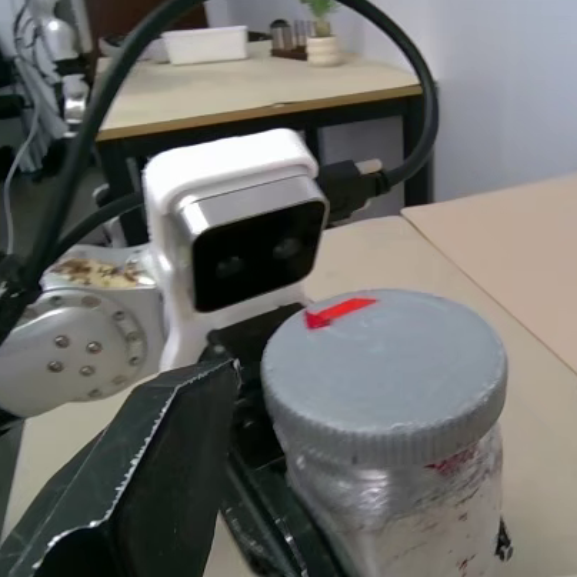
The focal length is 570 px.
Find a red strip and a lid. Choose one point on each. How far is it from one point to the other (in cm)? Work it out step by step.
Red strip: at (323, 319), depth ~ 14.7 cm
Lid: at (383, 377), depth ~ 11.6 cm
Difference in the image plane ~ 1.9 cm
Depth difference = 14.7 - 11.6 = 3.1 cm
Total distance = sqrt(difference in the image plane**2 + depth difference**2) = sqrt(1.9**2 + 3.1**2) = 3.6 cm
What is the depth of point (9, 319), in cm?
18.4
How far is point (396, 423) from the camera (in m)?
0.106
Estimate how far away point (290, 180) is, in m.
0.159
